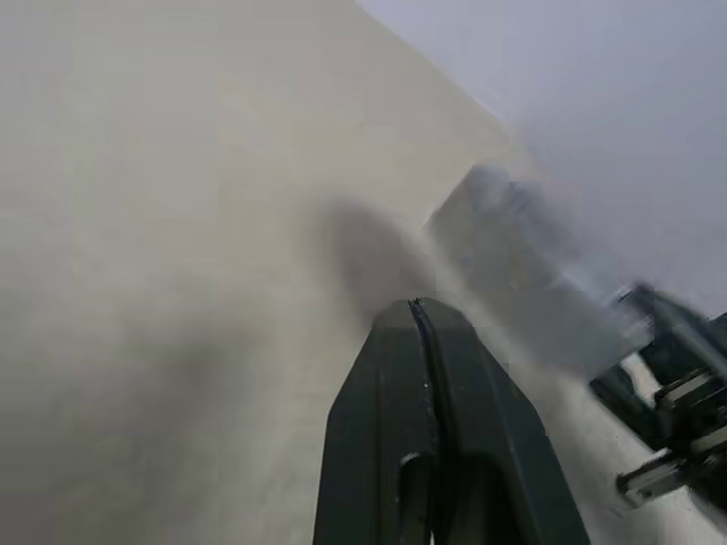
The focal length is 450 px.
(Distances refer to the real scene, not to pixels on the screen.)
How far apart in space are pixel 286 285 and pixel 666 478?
0.173 meters

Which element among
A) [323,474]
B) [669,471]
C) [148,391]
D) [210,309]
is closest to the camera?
[323,474]

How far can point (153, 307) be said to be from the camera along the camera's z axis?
127mm

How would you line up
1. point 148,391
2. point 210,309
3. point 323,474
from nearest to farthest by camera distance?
1. point 323,474
2. point 148,391
3. point 210,309

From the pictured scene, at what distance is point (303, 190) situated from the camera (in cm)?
21.1

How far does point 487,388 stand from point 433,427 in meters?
0.010

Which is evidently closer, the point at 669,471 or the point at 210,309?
the point at 210,309

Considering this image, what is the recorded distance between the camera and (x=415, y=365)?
0.228ft

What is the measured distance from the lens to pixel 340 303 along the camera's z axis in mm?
181

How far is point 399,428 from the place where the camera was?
0.198ft

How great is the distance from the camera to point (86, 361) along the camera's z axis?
10.7 cm

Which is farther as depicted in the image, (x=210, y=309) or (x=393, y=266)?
(x=393, y=266)

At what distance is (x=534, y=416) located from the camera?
6.6 centimetres

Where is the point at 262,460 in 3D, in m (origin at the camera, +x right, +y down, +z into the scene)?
(-0.027, 0.049, 0.119)

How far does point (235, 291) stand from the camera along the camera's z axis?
15.0 centimetres

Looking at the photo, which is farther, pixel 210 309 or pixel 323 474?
pixel 210 309

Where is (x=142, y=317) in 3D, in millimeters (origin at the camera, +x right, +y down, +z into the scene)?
(-61, 12, 123)

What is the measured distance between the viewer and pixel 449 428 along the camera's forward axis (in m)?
0.061

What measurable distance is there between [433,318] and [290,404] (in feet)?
0.245

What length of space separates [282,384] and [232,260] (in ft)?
0.155

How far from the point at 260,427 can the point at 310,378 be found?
0.091 ft

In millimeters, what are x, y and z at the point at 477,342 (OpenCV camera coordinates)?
(19, 11, 75)

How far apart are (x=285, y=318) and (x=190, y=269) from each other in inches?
1.41
